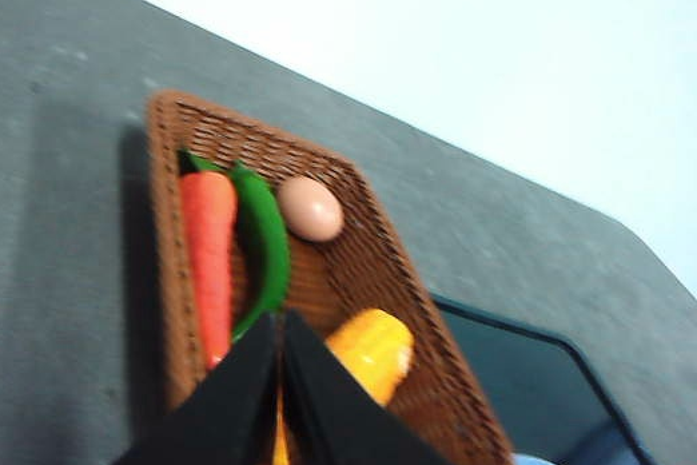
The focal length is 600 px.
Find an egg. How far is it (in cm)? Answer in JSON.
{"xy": [313, 213], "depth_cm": 46.4}
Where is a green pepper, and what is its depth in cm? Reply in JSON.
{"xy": [262, 234], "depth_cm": 41.1}
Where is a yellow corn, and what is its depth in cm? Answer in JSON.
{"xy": [371, 344], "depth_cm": 34.5}
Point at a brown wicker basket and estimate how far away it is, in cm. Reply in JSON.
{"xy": [347, 274], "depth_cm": 45.5}
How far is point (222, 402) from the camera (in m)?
0.085
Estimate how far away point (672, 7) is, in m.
0.885
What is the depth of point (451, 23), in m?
0.835
